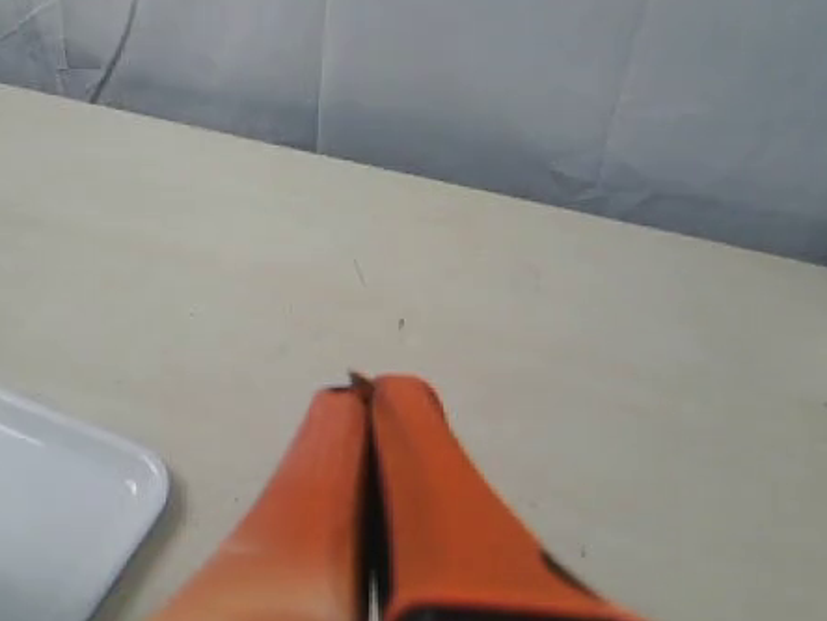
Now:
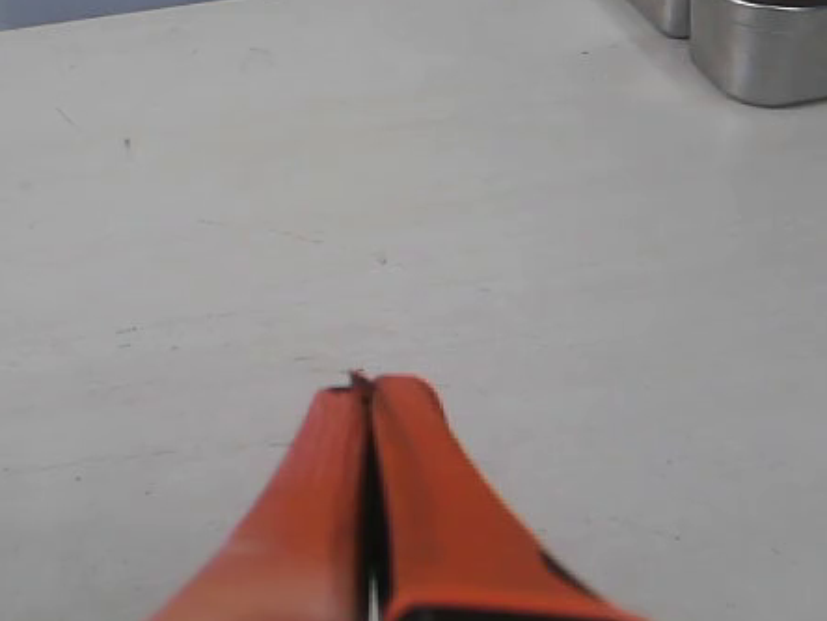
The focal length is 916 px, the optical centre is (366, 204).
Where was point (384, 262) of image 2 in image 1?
[586, 556]
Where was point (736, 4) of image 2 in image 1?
out of view
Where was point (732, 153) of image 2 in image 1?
out of view
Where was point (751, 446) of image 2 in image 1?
out of view
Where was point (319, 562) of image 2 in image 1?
on the gripper
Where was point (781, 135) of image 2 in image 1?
out of view
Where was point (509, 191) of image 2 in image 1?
[714, 532]
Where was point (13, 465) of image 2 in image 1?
hidden
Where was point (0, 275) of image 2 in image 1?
[280, 418]
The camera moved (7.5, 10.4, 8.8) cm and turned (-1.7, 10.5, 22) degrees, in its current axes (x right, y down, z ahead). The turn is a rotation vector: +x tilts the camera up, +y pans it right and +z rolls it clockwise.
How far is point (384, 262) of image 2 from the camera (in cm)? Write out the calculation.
Match in image 1: (586, 556)
Lens distortion: small
With the camera's turn undone = (586, 556) rotated by (1.7, -10.5, -22) degrees = (521, 442)
Parallax in y = 442 - 262 = 180 px
Pixels from centre = 442 - 204 = 238 px
Depth = (focal length * move down - pixels from centre * move ahead) / parallax = (916 * 10.4 - 238 * 8.8) / 180 = (9526.4 - 2094.4) / 180 = 7432 / 180 = 41.3 cm
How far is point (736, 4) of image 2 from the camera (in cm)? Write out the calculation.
Match in image 1: out of view, so can't triangulate
Depth by eye ≈ 45.5 cm
